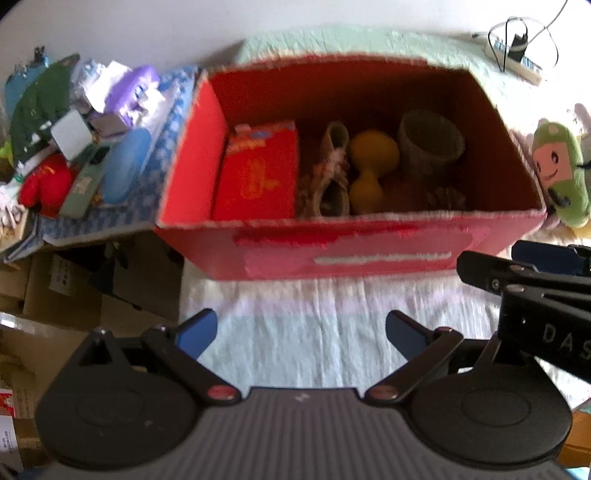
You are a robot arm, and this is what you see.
Tell me the distance from the viewpoint to the grey woven cup located at <430, 142>. Report lengths in inches. Round it. Number only.
=> 12
Tell me the distance from the viewpoint to the yellow dumbbell located at <371, 170>. Report lengths in inches. Round it. Number only.
=> 11
Tell me the distance from the viewpoint to the open red cardboard box located at <351, 254>. Report lengths in inches. Round it. Number only.
=> 9
Tell me the distance from the viewpoint to the red packet located at <258, 173>. Report lengths in inches. Round it. Number only.
=> 11
Tell me the distance from the viewpoint to the spot at <78, 243>. Report lengths in inches. Round it. Number only.
=> 13
Tell me the distance from the viewpoint to the spot at <354, 350>. Report lengths in inches. Round it. Number only.
=> 10
